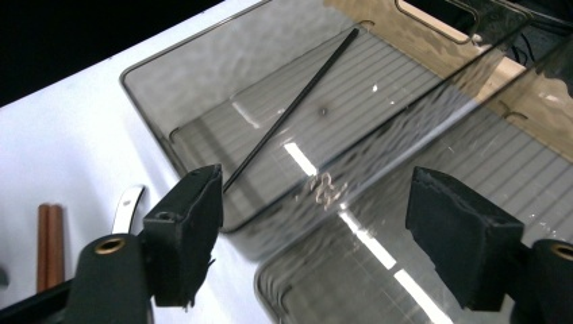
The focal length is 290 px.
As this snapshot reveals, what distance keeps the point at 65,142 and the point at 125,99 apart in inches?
2.76

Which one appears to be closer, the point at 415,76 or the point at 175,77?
the point at 175,77

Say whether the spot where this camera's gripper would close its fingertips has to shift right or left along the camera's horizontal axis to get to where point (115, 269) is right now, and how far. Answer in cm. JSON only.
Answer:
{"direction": "left", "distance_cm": 4.2}

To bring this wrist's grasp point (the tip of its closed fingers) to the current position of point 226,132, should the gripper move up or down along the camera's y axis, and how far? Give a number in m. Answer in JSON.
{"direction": "up", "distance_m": 0.033}

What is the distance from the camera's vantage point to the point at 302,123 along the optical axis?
26.8cm

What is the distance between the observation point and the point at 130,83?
21.7 centimetres

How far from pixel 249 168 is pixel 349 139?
0.089m

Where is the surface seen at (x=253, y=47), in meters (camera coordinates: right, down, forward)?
(-0.030, -0.105, 0.271)

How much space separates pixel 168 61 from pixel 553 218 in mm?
305

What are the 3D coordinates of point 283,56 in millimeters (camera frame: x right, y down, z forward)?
(-3, -108, 299)

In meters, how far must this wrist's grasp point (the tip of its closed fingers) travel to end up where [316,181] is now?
0.049

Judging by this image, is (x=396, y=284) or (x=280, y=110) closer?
(x=396, y=284)

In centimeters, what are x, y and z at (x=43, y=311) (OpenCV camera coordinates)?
(-4.8, 3.0, 5.8)

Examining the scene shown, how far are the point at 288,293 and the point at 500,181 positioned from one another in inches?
7.07

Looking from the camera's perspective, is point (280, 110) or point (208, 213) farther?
point (280, 110)

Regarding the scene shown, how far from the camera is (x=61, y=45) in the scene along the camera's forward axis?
357mm

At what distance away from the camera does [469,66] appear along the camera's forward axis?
0.609 feet

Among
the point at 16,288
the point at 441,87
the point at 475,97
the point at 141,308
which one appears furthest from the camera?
the point at 475,97

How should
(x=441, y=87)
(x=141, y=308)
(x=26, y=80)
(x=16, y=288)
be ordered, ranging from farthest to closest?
(x=26, y=80) → (x=16, y=288) → (x=441, y=87) → (x=141, y=308)

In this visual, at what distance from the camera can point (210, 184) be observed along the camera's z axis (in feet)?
0.279

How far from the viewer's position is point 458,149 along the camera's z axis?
239mm

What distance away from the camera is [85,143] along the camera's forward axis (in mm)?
283

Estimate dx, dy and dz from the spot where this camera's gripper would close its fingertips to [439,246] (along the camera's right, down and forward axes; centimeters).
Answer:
(3.4, 1.7, -3.1)

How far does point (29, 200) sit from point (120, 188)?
0.273 feet

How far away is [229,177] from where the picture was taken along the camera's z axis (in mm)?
248

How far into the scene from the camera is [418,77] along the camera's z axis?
0.282m

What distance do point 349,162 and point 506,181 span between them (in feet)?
0.459
